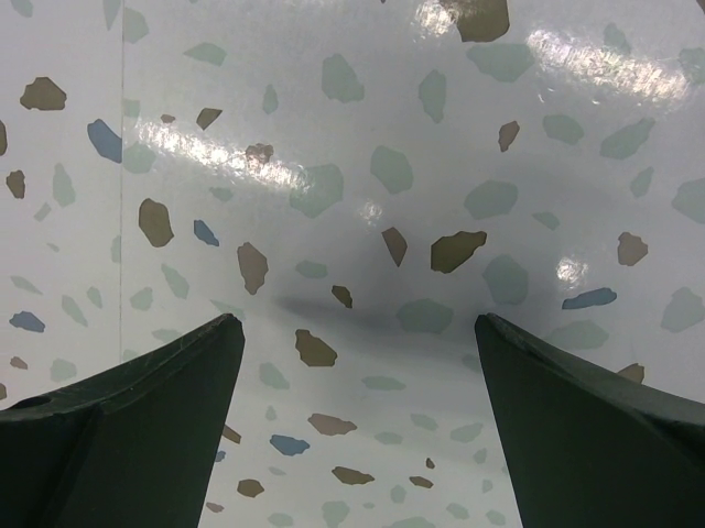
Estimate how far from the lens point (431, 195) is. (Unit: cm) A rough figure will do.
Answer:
Somewhere near 14 cm.
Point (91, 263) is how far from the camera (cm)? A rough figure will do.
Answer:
About 18 cm.
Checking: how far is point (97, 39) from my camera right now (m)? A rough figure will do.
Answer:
The camera is 0.14 m from point (97, 39).
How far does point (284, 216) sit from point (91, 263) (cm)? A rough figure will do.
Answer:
About 9 cm apart.
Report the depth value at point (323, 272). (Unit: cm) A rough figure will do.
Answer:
Somewhere near 16 cm.
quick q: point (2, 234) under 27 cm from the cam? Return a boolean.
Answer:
True
